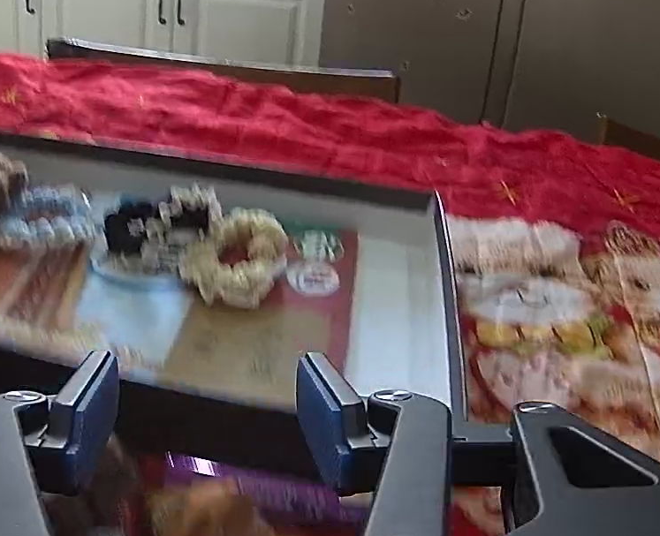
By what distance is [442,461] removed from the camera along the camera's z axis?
0.082m

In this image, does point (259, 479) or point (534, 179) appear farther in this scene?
point (534, 179)

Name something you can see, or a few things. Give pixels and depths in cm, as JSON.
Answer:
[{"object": "light blue scrunchie", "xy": [42, 216], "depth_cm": 35.8}, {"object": "shallow black-rimmed tray", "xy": [449, 287], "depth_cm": 33.1}]

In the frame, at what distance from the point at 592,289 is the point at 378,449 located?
359mm

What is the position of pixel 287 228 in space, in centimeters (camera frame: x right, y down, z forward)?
(-2.7, -2.5, 41.5)

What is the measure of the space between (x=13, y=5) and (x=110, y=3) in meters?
0.354

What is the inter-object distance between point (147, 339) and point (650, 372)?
0.277 metres

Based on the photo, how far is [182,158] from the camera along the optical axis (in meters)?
0.420

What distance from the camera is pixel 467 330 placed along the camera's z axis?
36.3 cm

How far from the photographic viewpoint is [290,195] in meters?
0.425

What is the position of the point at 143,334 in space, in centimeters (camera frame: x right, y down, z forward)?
(-9.0, 3.3, 31.2)

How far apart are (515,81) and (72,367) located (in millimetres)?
1375

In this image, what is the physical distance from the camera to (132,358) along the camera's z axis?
0.972 ft

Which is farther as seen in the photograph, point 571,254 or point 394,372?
point 571,254

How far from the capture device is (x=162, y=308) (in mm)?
331

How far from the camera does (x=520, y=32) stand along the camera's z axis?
1367 mm

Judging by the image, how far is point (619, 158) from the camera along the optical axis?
63.4cm

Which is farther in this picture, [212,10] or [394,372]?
[212,10]
